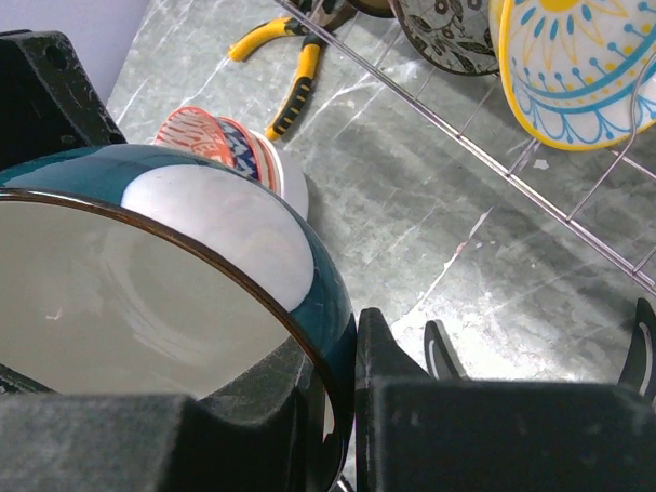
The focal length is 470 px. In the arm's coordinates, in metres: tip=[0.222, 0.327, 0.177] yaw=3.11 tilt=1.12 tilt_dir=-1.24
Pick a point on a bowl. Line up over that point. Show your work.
Bowl: pixel (578, 45)
Going straight down, the gripper lands at: (521, 317)
Gap right in the image ≈ 0.056 m
Gap up in the image ≈ 0.113 m
Image right, in the arm's axes = (cos(yaw), sin(yaw)) = (cos(3.11), sin(3.11)) = (-1.000, 0.032)
Image up, in the arm's axes = (-sin(yaw), cos(yaw)) = (-0.032, -1.000)
Move = gap right × image right + gap up × image up = 0.056 × (-1.000, 0.032) + 0.113 × (-0.032, -1.000) = (-0.060, -0.111) m
Target = tip + move = (0.222, 0.327) + (-0.060, -0.111) = (0.162, 0.216) m
Length of the move = √((-0.060)² + (-0.111)²) = 0.126 m
Lined up before the move (within 0.02 m)? 0.126 ≥ 0.02, so no
